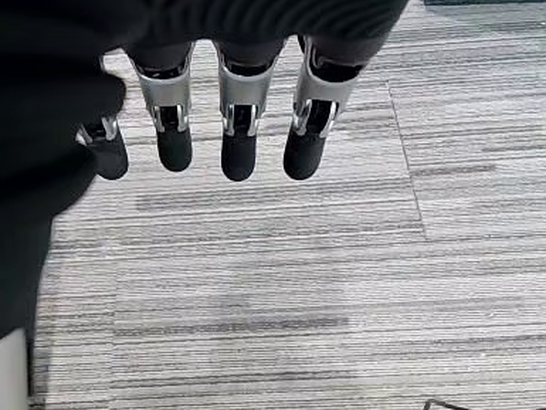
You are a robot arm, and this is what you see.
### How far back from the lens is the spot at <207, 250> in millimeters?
668

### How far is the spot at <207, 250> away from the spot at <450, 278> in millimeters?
344

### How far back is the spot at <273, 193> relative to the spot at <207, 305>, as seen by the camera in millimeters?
99

